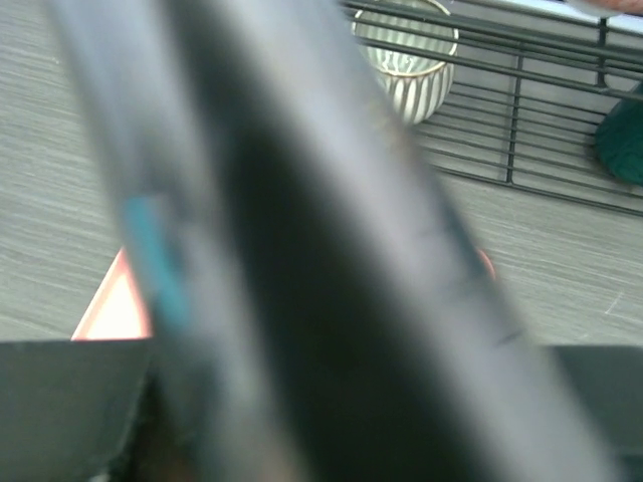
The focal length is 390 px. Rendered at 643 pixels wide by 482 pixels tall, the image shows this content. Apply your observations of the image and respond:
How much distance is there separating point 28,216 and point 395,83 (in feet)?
1.117

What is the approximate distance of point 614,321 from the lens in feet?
1.082

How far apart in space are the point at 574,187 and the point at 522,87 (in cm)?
11.5

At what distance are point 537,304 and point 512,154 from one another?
14.2 centimetres

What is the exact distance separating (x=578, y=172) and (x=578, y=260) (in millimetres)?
88

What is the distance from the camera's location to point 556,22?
42.5cm

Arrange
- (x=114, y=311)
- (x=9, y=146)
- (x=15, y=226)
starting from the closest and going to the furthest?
1. (x=114, y=311)
2. (x=15, y=226)
3. (x=9, y=146)

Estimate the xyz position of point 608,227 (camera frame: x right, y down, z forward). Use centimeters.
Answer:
(26.1, -1.2, 35.6)

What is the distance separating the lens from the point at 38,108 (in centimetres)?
38.8

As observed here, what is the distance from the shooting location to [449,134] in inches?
15.03

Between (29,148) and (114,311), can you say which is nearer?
(114,311)

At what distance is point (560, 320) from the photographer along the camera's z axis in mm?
329

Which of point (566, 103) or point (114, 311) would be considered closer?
point (114, 311)

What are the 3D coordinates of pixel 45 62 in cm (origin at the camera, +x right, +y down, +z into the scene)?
(-28.9, -18.6, 40.6)

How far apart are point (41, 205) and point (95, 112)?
10.4cm

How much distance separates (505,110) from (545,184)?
0.277ft

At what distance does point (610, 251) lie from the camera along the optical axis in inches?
13.75

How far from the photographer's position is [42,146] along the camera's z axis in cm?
37.5

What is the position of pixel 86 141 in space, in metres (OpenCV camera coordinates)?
(-0.228, -0.096, 0.376)

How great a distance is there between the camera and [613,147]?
13.37 inches

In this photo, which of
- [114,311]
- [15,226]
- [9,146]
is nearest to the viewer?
[114,311]

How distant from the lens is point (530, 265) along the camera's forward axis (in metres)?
0.344

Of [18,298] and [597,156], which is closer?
[18,298]
